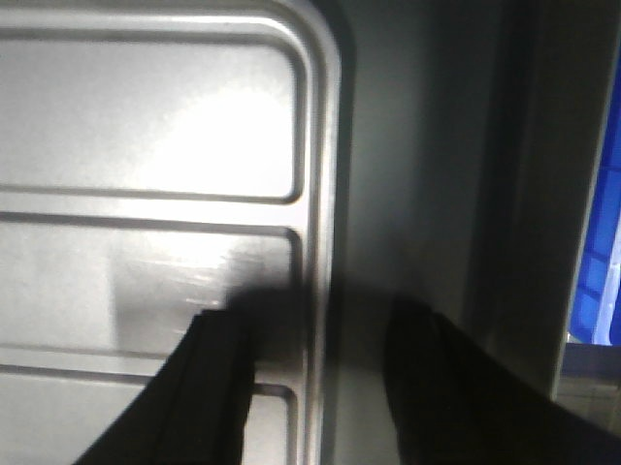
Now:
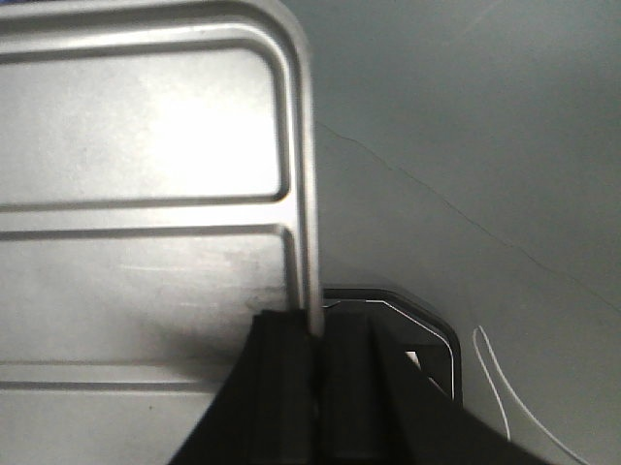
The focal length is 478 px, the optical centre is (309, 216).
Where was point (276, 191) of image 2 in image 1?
[288, 194]
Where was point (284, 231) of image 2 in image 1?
[293, 234]
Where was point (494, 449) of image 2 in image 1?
on the gripper
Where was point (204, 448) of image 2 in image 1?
on the gripper
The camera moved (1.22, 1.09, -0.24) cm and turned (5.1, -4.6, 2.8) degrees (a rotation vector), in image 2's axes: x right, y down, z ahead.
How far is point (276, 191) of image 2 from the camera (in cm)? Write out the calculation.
Same point in image 1: (288, 194)
Lens distortion: small
Without the rotation = (288, 194) rotated by (-5.1, 4.6, -2.8) degrees = (326, 237)
Disparity in x = 326 − 276 = 50 px
Pixels from centre = 326 − 309 = 17 px
Depth = (focal length × move right − pixels from centre × move ahead) / disparity = (478 × 1.22 − 17 × (-0.24)) / 50 = (583.16 − (-4.08)) / 50 = 587.24 / 50 = 11.7 cm
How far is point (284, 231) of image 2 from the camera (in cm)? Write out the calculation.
Same point in image 1: (293, 234)
Lens distortion: small
Without the rotation = (293, 234) rotated by (-5.1, 4.6, -2.8) degrees = (333, 277)
Disparity in x = 333 − 284 = 49 px
Pixels from centre = 333 − 309 = 24 px
Depth = (focal length × move right − pixels from centre × move ahead) / disparity = (478 × 1.22 − 24 × (-0.24)) / 49 = (583.16 − (-5.76)) / 49 = 588.92 / 49 = 12.0 cm
